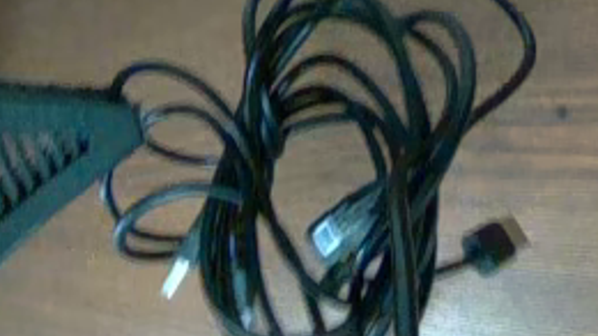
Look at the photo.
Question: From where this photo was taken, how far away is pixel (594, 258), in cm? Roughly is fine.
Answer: Around 27 centimeters.

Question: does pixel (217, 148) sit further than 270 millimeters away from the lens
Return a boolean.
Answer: True

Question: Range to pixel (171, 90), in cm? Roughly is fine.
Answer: Around 49 centimeters.

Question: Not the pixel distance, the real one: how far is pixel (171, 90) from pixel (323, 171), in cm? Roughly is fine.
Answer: Around 15 centimeters.

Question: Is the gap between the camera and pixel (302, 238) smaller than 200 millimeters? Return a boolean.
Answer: False

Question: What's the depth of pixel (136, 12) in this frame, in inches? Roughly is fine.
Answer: Around 20 inches.

